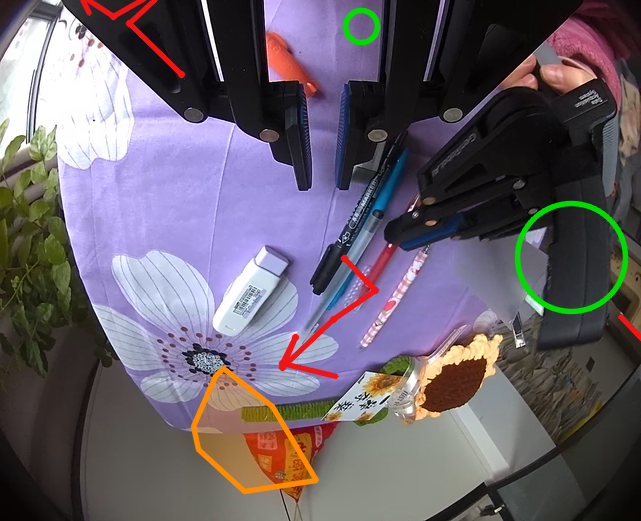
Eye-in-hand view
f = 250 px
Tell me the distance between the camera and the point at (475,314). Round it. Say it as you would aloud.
Twelve inches
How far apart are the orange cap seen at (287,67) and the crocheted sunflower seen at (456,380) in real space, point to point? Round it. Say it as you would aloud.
Sixteen inches
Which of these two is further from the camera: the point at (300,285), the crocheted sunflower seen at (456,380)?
The crocheted sunflower seen at (456,380)
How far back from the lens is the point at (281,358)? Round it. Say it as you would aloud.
Nine inches
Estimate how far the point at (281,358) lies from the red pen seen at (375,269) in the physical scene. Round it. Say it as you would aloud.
Five inches
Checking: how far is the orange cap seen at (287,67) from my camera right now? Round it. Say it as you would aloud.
Four inches
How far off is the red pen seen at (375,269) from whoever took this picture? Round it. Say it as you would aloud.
Eight inches
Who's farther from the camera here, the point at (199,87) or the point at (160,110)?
The point at (160,110)
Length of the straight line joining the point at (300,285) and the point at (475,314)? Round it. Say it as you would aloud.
Eleven inches
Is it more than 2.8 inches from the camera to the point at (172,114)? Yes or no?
Yes
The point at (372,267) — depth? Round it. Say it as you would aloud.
Eight inches
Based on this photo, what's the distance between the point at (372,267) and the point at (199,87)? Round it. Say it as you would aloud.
Seven inches
